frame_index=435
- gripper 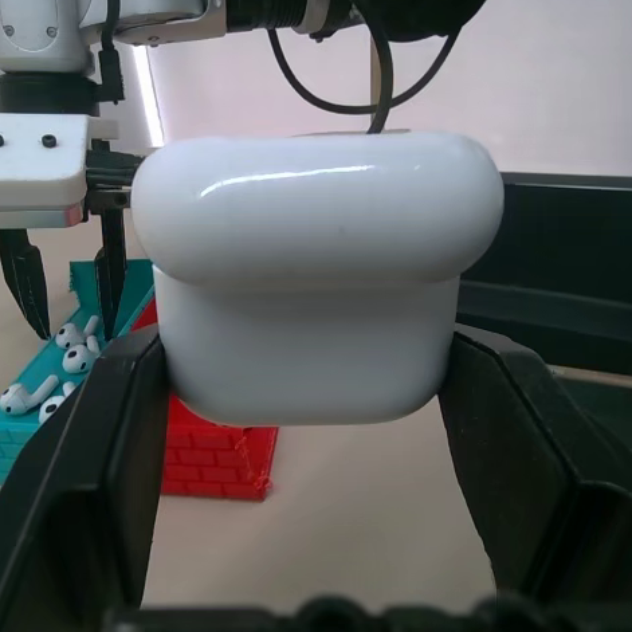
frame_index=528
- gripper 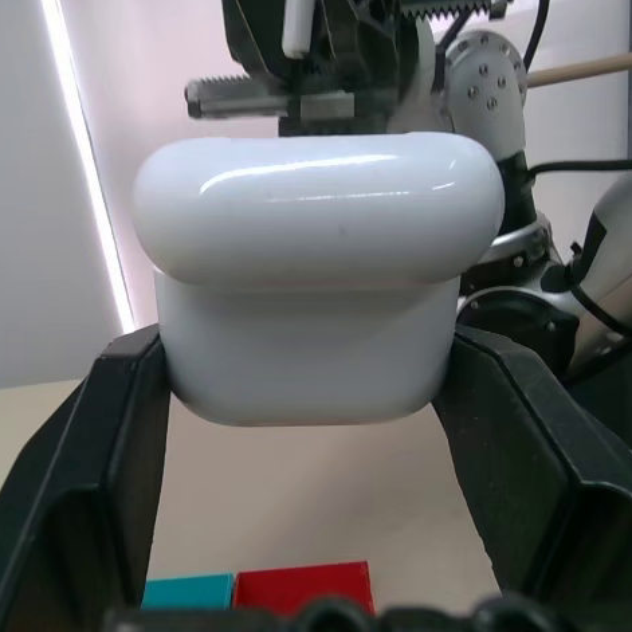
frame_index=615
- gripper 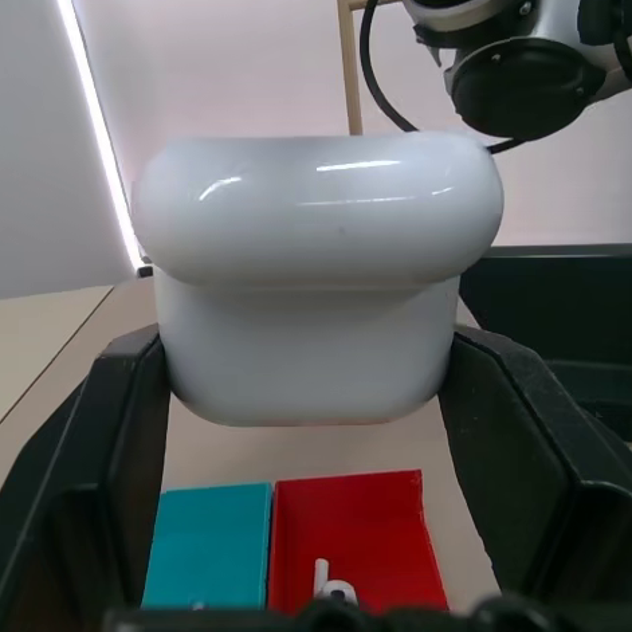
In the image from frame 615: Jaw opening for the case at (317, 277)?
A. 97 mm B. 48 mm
B. 48 mm
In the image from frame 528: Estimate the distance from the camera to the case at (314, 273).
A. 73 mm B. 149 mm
A. 73 mm
